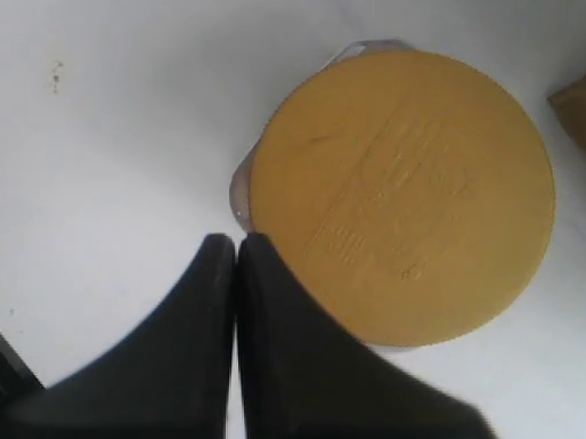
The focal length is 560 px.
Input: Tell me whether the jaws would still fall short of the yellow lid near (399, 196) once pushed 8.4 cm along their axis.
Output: no
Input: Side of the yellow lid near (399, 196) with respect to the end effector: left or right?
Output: right
